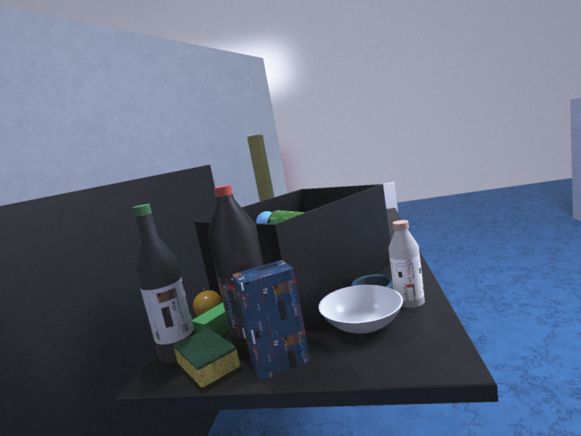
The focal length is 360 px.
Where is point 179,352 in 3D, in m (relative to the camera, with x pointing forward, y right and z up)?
(0.644, -0.201, -0.241)

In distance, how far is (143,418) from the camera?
3.481 ft

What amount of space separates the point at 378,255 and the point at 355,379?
444mm

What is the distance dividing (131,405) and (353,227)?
570 millimetres

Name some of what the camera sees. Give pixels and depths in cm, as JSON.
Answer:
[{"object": "box", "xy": [271, 318], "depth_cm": 57.1}, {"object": "bottle", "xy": [161, 288], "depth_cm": 65.3}, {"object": "bowl", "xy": [361, 307], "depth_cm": 74.4}]

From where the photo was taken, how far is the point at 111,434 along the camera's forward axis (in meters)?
0.933

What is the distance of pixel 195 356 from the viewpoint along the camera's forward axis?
613mm

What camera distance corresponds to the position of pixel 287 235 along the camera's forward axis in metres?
0.701

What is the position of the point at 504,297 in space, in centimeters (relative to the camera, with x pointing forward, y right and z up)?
(203.2, 121.7, -45.2)

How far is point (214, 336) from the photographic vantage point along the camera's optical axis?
0.672 metres

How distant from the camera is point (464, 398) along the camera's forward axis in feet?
1.623

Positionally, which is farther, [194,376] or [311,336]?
[311,336]

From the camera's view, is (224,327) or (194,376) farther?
(224,327)

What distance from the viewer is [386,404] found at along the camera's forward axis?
517 mm

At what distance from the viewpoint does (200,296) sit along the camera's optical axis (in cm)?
83.1

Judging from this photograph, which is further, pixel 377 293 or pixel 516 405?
pixel 516 405

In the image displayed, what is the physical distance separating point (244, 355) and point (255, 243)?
209mm

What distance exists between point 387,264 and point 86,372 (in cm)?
81.4
